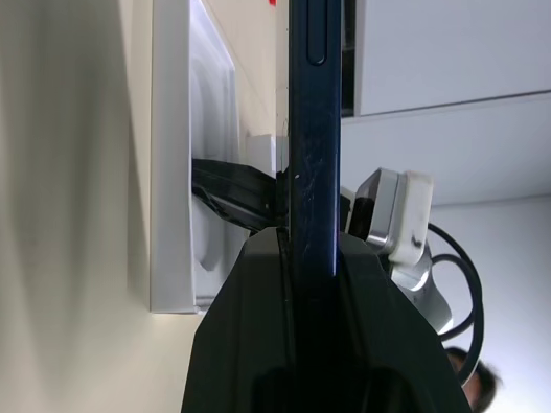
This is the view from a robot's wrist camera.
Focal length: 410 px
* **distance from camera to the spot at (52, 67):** 14.9 cm
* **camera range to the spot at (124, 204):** 19.2 cm
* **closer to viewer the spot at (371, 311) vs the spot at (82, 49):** the spot at (371, 311)
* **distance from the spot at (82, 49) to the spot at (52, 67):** 2.3 cm
